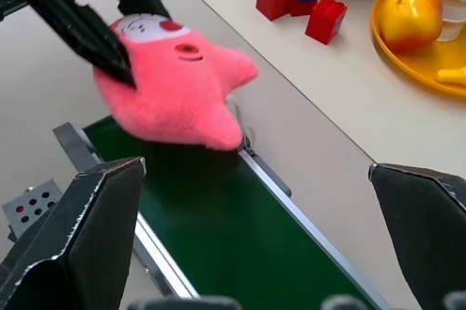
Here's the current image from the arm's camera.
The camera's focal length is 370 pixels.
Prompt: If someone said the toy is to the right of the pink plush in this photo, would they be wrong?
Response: no

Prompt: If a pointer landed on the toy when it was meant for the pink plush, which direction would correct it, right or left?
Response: left

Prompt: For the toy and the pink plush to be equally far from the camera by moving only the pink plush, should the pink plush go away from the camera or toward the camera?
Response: away from the camera

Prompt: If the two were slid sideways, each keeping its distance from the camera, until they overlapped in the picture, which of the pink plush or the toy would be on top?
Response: the pink plush

